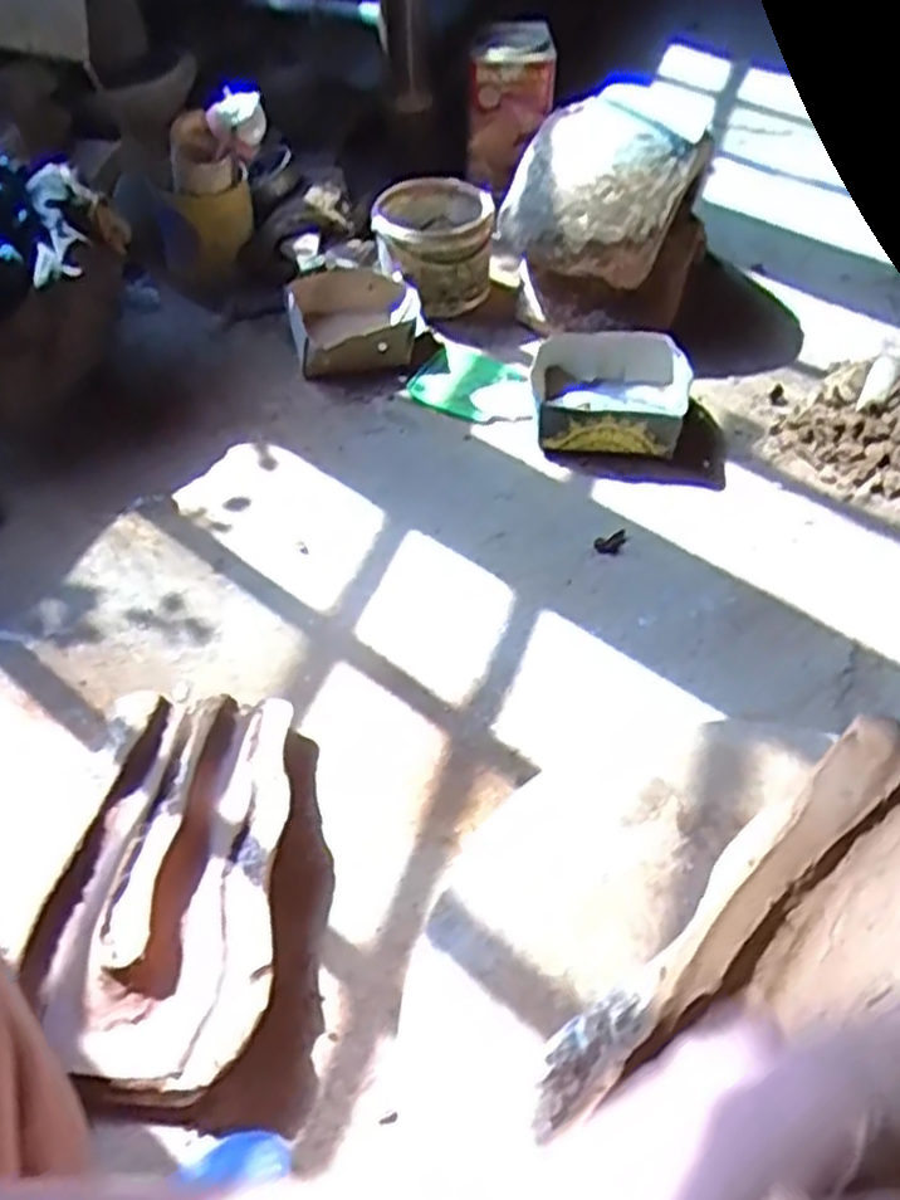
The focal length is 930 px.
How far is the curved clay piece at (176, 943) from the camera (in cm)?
81.9
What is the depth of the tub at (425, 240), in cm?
148.8
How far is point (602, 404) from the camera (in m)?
1.224
